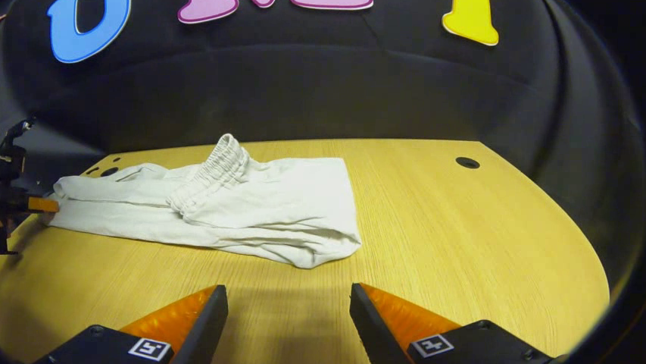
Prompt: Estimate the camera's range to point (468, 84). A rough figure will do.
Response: Close to 18 inches.

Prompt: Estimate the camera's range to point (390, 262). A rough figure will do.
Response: Close to 9 inches.

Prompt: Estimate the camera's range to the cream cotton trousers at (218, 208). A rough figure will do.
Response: Close to 12 inches.

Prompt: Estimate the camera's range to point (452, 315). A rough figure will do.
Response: Close to 7 inches.

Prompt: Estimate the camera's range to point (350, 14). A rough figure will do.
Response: Close to 14 inches.

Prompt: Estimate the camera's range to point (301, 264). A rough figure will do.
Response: Close to 9 inches.

